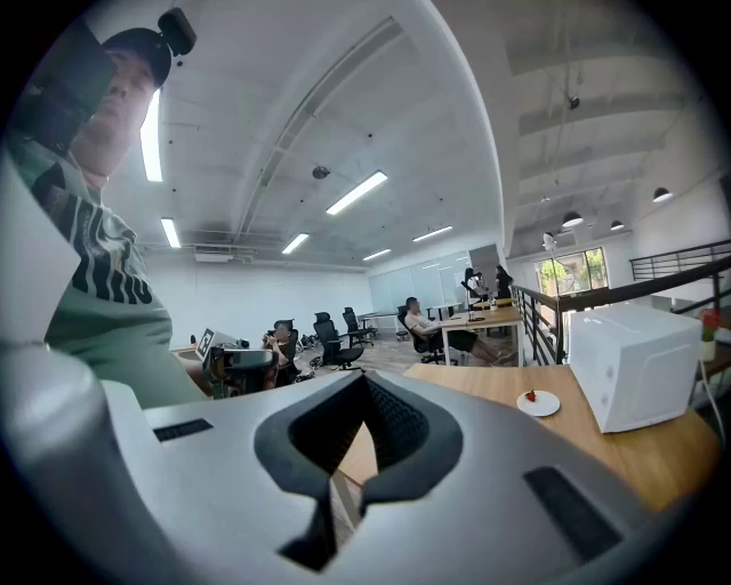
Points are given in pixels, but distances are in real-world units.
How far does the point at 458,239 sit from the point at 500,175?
4.328 metres

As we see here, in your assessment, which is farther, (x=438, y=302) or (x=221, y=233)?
(x=438, y=302)

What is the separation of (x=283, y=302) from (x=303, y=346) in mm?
1515

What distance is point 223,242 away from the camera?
358.7 centimetres

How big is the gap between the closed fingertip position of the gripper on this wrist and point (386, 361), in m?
3.409

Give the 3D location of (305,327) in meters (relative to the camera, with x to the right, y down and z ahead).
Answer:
(-1.990, 1.290, 5.313)

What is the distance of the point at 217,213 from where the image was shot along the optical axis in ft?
9.052

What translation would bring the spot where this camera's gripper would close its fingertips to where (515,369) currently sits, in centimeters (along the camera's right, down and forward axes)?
(74.0, 35.3, 54.0)

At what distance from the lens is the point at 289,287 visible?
5303mm

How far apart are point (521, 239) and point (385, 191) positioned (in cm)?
616.4

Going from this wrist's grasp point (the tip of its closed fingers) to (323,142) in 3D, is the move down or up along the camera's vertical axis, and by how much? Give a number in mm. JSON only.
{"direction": "up", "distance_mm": 2231}

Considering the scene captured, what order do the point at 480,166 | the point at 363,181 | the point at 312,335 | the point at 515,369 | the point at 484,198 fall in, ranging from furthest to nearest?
1. the point at 312,335
2. the point at 484,198
3. the point at 480,166
4. the point at 363,181
5. the point at 515,369

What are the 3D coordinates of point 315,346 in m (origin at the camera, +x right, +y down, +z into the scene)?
(-1.637, 1.894, 5.211)

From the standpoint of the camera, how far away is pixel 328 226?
493.2cm

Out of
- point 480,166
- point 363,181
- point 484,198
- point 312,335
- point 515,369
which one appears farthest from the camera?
point 312,335

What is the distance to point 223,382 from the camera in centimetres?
23.2

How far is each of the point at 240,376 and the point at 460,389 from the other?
0.812m

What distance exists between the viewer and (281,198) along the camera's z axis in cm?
316.2

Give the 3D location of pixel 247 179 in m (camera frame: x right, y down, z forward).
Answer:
(-1.931, -1.733, 2.179)

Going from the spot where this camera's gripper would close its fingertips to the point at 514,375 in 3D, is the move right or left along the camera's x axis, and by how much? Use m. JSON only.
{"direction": "right", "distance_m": 0.691}

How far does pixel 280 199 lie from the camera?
3194 mm

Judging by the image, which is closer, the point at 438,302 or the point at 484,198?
the point at 484,198

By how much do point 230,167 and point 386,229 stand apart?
4.825m

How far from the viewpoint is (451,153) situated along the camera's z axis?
2552 millimetres

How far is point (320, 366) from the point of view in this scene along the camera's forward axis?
3.331 m

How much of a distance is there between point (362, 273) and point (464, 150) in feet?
18.721

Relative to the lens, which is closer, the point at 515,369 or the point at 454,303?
the point at 515,369
